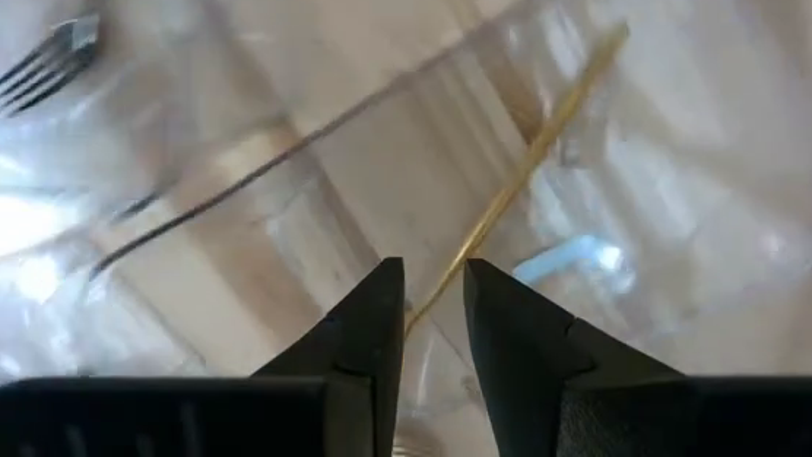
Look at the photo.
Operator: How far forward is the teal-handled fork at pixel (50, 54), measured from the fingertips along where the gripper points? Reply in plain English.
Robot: Looking down the gripper's axis, the fingertips are behind the teal-handled fork at pixel (50, 54) by 15.1 cm.
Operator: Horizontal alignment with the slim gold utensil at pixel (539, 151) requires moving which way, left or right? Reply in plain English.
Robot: In the photo, the slim gold utensil at pixel (539, 151) is found to the right of the gripper.
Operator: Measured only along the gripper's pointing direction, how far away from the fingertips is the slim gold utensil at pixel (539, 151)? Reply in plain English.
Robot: The axial distance from the jaws to the slim gold utensil at pixel (539, 151) is 10.6 cm.
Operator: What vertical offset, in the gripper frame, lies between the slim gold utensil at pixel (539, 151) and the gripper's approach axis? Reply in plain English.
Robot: The vertical component of the slim gold utensil at pixel (539, 151)'s offset from the gripper axis, in the wrist image, is 0.4 cm up.
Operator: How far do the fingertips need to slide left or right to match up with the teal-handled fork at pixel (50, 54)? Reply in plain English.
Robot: For the fingers to line up with the teal-handled fork at pixel (50, 54), the hand should shift 18.6 cm to the left.
